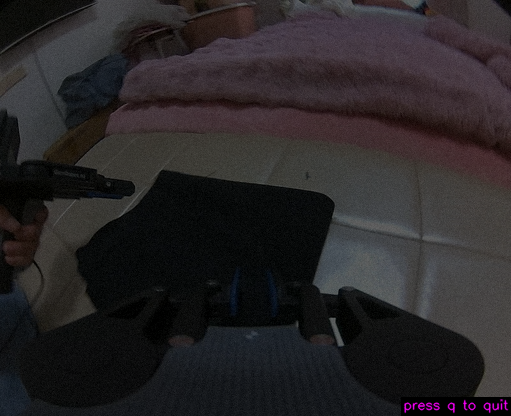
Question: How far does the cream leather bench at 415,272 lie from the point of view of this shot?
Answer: 7.6 in

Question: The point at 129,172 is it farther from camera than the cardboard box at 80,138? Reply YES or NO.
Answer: NO

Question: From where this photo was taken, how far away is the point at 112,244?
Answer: 10.2 in

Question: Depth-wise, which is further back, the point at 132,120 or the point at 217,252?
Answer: the point at 132,120

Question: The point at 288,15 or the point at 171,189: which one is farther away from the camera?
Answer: the point at 288,15

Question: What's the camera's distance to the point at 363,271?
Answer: 8.3 in

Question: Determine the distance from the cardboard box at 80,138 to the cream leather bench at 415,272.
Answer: 58.5 in

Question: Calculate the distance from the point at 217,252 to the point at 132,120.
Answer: 22.9 in

